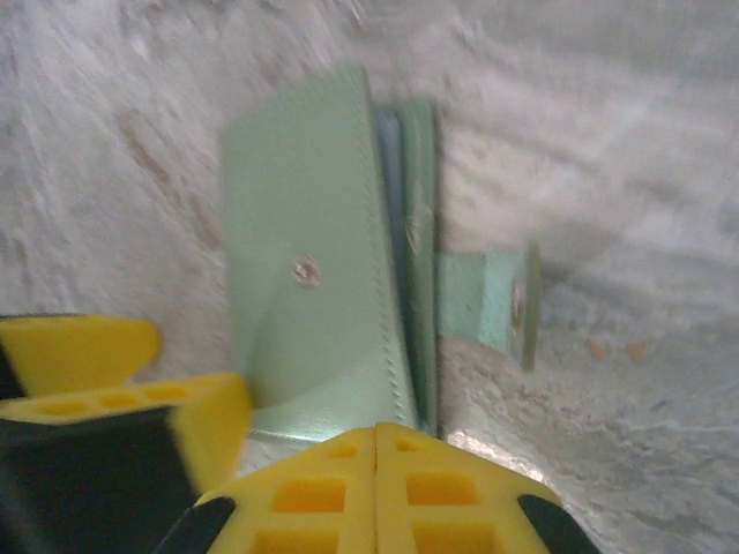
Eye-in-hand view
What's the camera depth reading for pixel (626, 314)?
9.5 centimeters from the camera.
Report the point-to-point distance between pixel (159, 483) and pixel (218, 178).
Straight line: 12.0 centimeters.
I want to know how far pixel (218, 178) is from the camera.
Pixel (218, 178) sits about 18.4 centimeters away.
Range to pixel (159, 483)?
Looks like 10.6 centimeters.
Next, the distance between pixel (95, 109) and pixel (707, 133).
Just about 29.0 centimeters.
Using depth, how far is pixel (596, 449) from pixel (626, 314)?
About 3.1 centimeters, straight-line.
